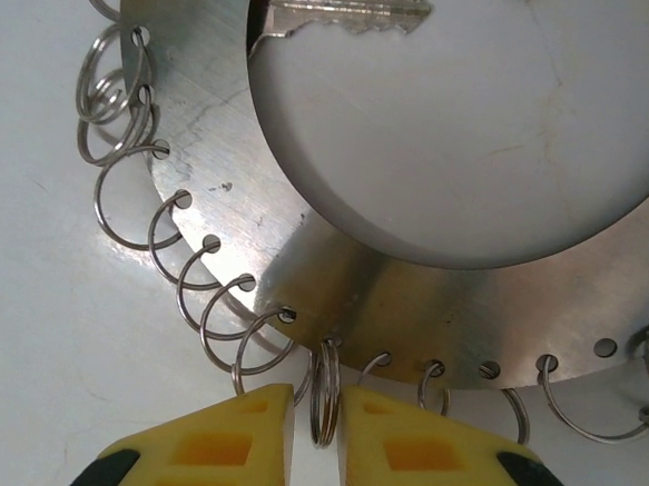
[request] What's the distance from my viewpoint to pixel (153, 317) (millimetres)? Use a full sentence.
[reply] In this image, the depth of pixel (153, 317) is roughly 109 millimetres.
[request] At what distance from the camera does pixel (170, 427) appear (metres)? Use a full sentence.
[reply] The range from the camera to pixel (170, 427) is 0.070 metres.
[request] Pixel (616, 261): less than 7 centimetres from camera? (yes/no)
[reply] no
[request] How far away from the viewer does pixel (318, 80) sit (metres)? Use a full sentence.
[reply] Pixel (318, 80) lies at roughly 0.093 metres from the camera.
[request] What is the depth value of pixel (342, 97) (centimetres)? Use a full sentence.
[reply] The z-distance from the camera to pixel (342, 97) is 9.2 centimetres.
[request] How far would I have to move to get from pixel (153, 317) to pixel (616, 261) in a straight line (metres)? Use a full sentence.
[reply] Taking depth into account, pixel (153, 317) and pixel (616, 261) are 0.105 metres apart.
